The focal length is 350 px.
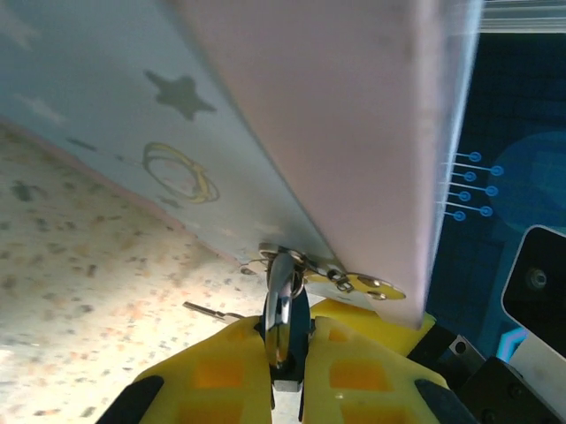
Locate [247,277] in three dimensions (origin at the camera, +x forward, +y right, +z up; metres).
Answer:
(0.175, -0.018, -0.034)

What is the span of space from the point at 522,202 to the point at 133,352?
25.60 inches

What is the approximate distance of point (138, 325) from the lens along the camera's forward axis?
117 millimetres

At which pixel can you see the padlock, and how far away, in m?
[281,311], 0.077 m

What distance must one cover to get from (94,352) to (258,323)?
5.7cm

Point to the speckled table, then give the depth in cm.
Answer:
(70, 265), 9.0 cm

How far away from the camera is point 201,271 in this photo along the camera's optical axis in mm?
140

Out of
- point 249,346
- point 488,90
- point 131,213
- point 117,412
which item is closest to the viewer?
point 117,412

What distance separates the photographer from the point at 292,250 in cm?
9.2

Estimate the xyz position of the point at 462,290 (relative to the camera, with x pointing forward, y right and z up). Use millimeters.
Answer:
(597, 315, -138)

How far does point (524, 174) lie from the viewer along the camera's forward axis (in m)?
0.58

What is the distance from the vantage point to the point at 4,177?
7.3cm

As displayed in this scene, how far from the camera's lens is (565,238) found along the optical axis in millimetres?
136

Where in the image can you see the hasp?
(340, 281)

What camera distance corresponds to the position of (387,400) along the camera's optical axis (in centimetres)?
5.6

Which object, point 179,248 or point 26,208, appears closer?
point 26,208

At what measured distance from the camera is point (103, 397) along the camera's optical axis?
111 mm

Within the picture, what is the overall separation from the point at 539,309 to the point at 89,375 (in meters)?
0.17

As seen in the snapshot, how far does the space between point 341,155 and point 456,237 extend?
25.18 inches

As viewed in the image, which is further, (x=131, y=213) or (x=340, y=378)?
(x=131, y=213)

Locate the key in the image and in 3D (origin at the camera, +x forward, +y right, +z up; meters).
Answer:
[217,314], at (0.159, -0.030, -0.048)
